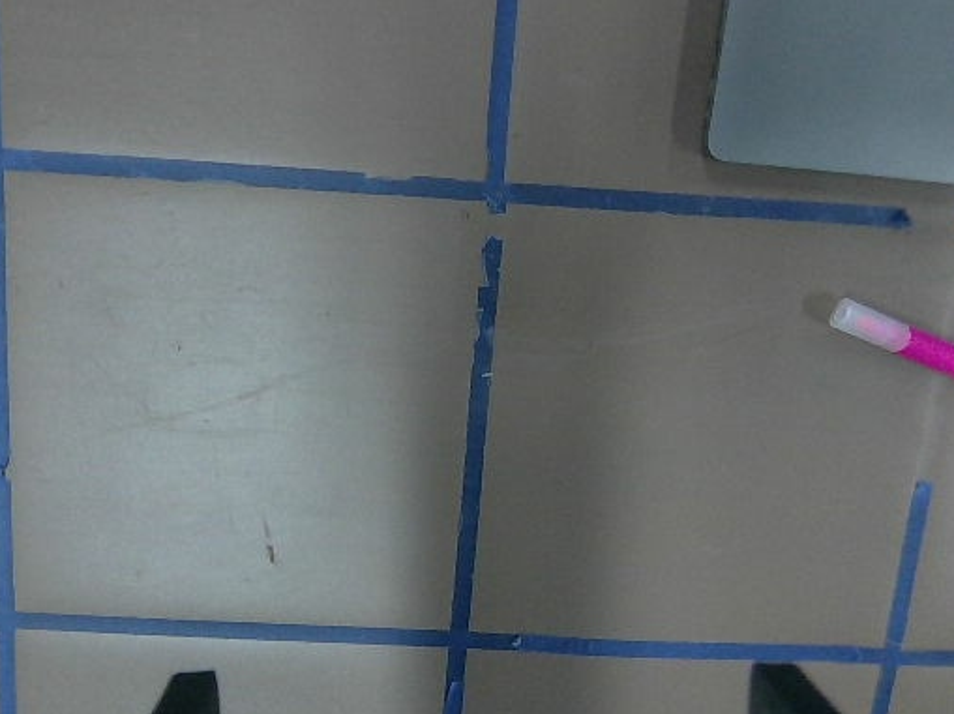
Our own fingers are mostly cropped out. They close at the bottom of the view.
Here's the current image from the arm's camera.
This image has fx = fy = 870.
- Move the end effector until it points at the pen located at (930,343) — how far in each direction, sideways and vertical?
- Roughly 0.247 meters right and 0.041 meters up.
- Is the pen located at (930,343) beyond where the jaws end up after a 0.4 meters advance along their pointing direction?
- No.
